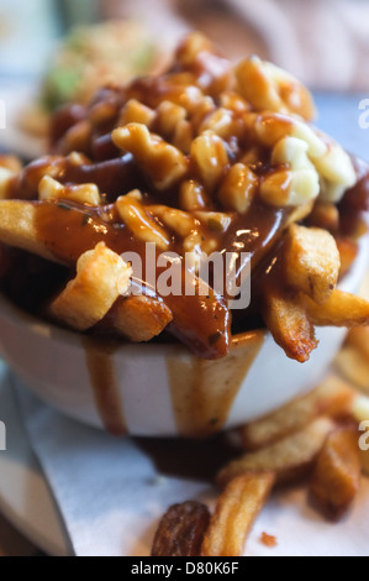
Looking through the camera, the french fry at (283, 455) is about 14.9 inches away.
